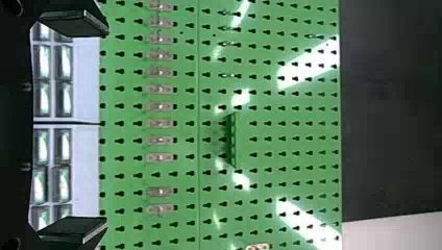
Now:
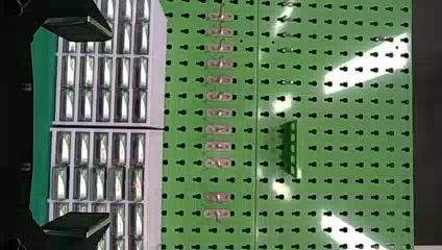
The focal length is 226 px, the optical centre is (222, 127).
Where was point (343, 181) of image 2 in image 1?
[282, 169]
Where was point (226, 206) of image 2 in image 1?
[169, 201]
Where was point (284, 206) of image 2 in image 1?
[227, 197]
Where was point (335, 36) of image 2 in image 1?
[273, 32]
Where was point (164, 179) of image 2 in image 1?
[101, 177]
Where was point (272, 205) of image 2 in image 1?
[216, 196]
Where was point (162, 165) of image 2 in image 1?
[98, 162]
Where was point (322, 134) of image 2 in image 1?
[262, 126]
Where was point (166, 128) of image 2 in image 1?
[102, 123]
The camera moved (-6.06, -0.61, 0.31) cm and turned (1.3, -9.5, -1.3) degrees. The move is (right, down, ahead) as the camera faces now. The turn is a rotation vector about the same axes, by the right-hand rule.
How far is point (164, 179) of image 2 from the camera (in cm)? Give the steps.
Same point in image 1: (101, 177)
Lens distortion: small
Without the rotation = (101, 177) rotated by (-1.3, 9.5, 1.3) degrees = (144, 177)
Shift in x = 144 - 164 = -20 px
Pixels from centre = 144 - 222 = -78 px
Depth = (focal length * move right - pixels from centre * move ahead) / shift = (226 * (-6.06) - (-78) * 0.31) / (-20) = (-1369.56 - (-24.18)) / (-20) = -1345.38 / (-20) = 67.3 cm
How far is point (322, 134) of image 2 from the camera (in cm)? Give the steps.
Same point in image 1: (262, 126)
Lens distortion: small
Without the rotation = (262, 126) rotated by (-1.3, 9.5, 1.3) degrees = (302, 133)
Shift in x = 302 - 322 = -20 px
Pixels from centre = 302 - 222 = 80 px
Depth = (focal length * move right - pixels from centre * move ahead) / shift = (226 * (-6.06) - 80 * 0.31) / (-20) = (-1369.56 - 24.8) / (-20) = -1394.36 / (-20) = 69.7 cm
